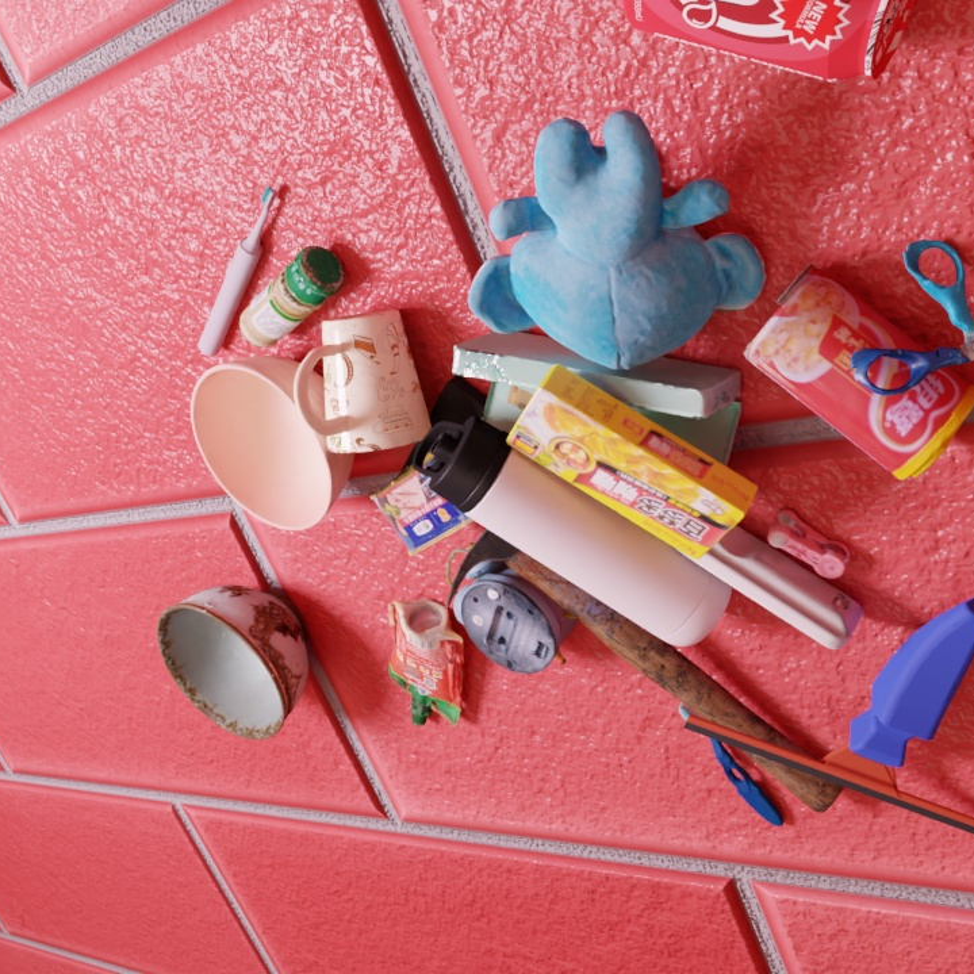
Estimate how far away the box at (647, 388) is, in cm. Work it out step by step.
Edges: (451, 370), (740, 410)
Physical size across the view ≈ 19.8 cm
Size in pixels = sqrt((740 - 451)^2 + (410 - 370)^2) = 292 px
Focal length ≈ 1240 px
Distance from the camera = focal length * physical size / size in pixels = 1240 * 19.8 / 292 = 84.1 cm
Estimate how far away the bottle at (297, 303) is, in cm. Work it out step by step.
Edges: (334, 255), (248, 341)
Physical size across the view ≈ 9.6 cm
Size in pixels = sqrt((334 - 248)^2 + (341 - 255)^2) = 122 px
Distance from the camera = focal length * physical size / size in pixels = 1240 * 9.6 / 122 = 97.6 cm
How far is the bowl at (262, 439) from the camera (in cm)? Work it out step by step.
Edges: (248, 357), (300, 531)
Physical size across the view ≈ 15.1 cm
Size in pixels = sqrt((300 - 248)^2 + (531 - 357)^2) = 182 px
Distance from the camera = focal length * physical size / size in pixels = 1240 * 15.1 / 182 = 102.9 cm
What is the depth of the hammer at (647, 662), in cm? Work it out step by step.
Edges: (464, 562), (841, 788)
Physical size across the view ≈ 33.1 cm
Size in pixels = sqrt((841 - 464)^2 + (788 - 562)^2) = 440 px
Distance from the camera = focal length * physical size / size in pixels = 1240 * 33.1 / 440 = 93.3 cm
